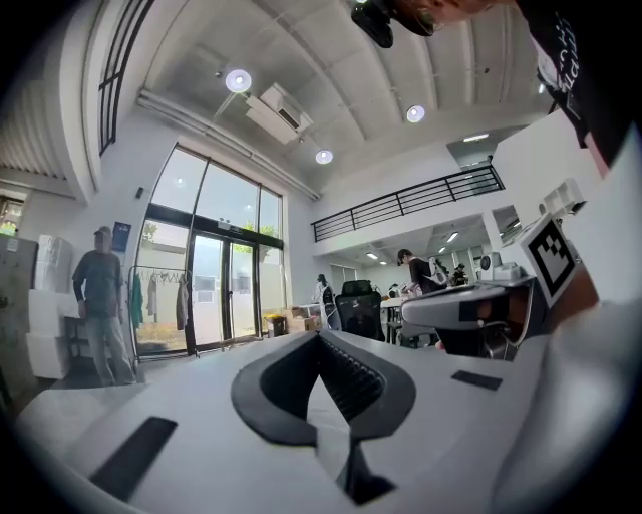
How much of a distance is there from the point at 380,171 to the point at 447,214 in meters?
2.540

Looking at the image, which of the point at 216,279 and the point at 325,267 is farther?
the point at 325,267

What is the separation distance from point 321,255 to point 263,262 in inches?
93.73

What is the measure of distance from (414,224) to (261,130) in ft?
17.589

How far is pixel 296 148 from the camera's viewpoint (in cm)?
457.1

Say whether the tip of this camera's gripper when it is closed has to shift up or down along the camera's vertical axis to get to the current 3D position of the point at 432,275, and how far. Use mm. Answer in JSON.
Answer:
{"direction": "down", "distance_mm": 172}

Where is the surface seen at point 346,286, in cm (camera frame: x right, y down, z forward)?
(34.7, 34.1, 174.1)

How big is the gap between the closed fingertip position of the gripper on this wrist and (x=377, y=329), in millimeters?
1675

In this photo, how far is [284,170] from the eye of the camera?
171.97 inches

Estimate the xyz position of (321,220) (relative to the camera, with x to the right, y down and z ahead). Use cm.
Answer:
(16.4, -139.2, 551.6)

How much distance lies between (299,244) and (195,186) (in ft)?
10.996

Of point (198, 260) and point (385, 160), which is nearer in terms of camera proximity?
point (198, 260)

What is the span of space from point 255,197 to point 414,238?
521.1 centimetres

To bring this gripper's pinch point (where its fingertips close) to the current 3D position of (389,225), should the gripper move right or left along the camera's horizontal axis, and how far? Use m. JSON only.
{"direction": "right", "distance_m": 2.125}

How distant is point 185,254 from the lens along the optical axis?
2385 mm

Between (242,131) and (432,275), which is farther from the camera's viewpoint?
(242,131)

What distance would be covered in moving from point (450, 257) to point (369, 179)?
5.710 meters

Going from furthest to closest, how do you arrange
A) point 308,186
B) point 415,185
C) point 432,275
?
point 308,186 → point 415,185 → point 432,275

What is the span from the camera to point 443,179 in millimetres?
3249

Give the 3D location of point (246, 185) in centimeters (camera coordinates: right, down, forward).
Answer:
(-208.9, -214.6, 398.0)

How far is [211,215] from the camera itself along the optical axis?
9.740 feet

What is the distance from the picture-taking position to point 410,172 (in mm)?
3878

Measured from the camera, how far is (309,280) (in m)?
4.921

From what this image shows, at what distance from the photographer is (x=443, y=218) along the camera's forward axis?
10.811ft

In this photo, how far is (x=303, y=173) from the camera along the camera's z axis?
5730 millimetres

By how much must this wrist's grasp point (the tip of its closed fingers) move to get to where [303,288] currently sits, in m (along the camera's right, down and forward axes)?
(-0.430, 0.906, 4.497)

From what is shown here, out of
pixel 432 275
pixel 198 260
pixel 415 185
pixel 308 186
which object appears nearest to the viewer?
pixel 432 275
